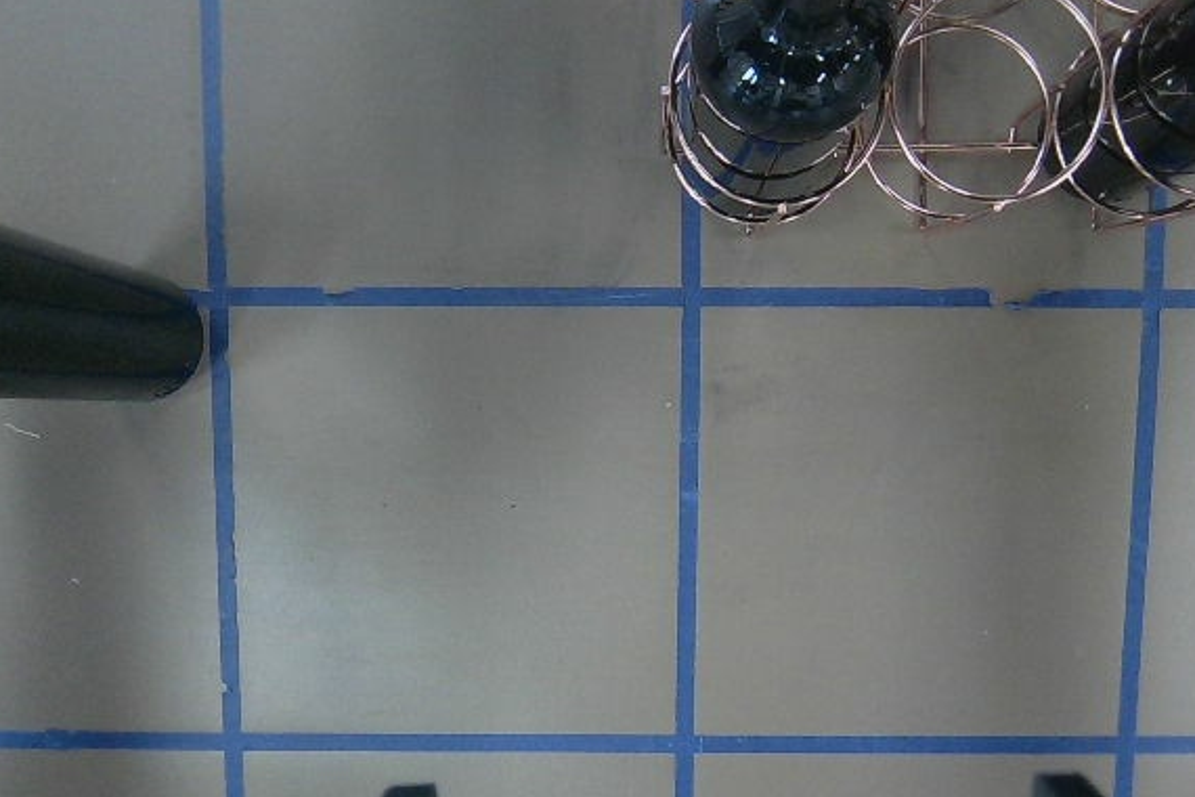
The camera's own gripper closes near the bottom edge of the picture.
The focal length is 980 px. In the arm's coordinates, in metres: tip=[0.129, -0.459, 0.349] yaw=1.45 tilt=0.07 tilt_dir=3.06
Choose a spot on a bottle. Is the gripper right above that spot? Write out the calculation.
Bottle: pixel (76, 328)
Spot straight below the gripper: (684, 525)
Gap right in the picture ≈ -0.239 m
Gap up in the picture ≈ 0.100 m
Picture right, in the arm's axes = (cos(yaw), sin(yaw)) = (cos(1.45), sin(1.45)) = (0.121, 0.993)
Picture up, in the arm's axes = (-sin(yaw), cos(yaw)) = (-0.993, 0.121)
Move = gap right · picture right + gap up · picture up = -0.239 · (0.121, 0.993) + 0.100 · (-0.993, 0.121) = (-0.128, -0.225) m
Goal = tip + move = (0.129, -0.459) + (-0.128, -0.225) = (0.001, -0.684) m
Distance to move = √((-0.128)² + (-0.225)²) = 0.259 m
Lined up (within 0.02 m)? 0.259 ≥ 0.02, so no
